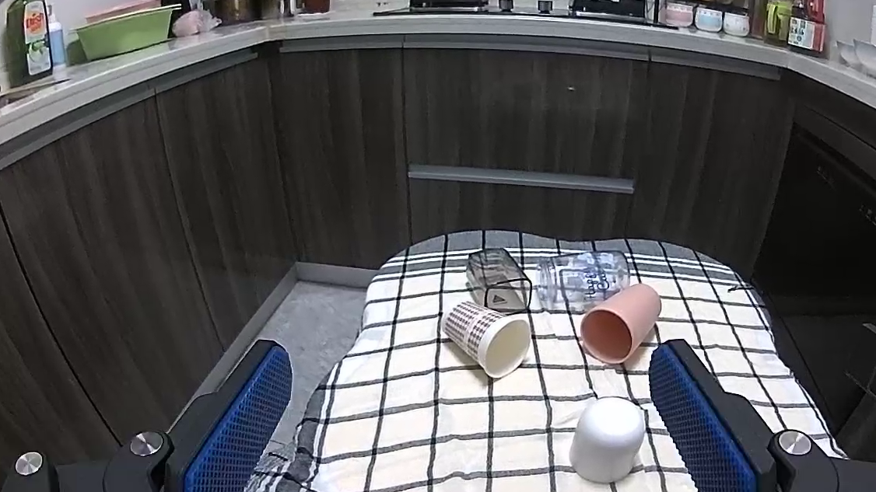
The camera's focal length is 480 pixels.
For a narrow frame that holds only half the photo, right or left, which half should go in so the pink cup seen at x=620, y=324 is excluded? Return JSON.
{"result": "left"}
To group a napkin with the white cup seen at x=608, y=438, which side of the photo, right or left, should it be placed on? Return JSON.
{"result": "right"}
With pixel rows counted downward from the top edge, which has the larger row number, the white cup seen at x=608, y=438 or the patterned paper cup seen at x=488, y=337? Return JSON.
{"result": "the white cup"}
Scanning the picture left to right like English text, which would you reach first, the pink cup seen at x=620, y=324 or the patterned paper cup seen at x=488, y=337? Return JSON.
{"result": "the patterned paper cup"}
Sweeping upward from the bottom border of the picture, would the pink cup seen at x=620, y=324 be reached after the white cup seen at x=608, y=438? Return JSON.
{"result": "yes"}
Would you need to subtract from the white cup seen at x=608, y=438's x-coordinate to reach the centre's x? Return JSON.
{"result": "yes"}
